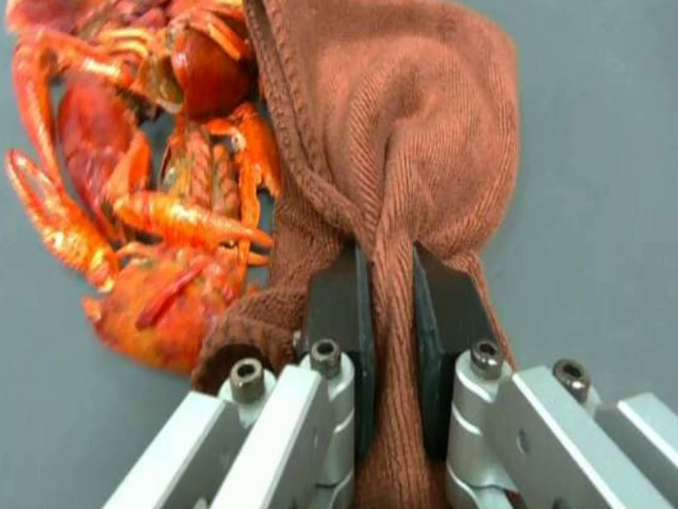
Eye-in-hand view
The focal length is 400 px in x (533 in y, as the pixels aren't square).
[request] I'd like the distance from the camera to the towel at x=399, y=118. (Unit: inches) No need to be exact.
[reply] Depth: 6 in.
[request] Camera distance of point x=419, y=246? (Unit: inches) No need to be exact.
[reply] 5 in, roughly.
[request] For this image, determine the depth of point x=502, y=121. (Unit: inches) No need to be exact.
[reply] 6 in or so.
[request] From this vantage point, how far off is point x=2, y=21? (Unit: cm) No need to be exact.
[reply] Looks like 22 cm.
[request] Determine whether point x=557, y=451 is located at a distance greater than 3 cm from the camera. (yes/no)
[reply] yes
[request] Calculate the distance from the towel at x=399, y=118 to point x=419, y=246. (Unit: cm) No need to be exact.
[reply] My estimate is 4 cm.
